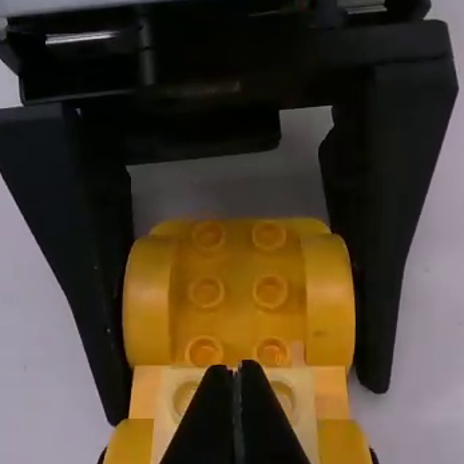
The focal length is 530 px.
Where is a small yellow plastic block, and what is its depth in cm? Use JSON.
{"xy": [225, 293], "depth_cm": 12.9}
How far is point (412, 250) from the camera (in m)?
0.161
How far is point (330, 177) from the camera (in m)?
0.160
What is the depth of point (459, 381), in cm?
13.9
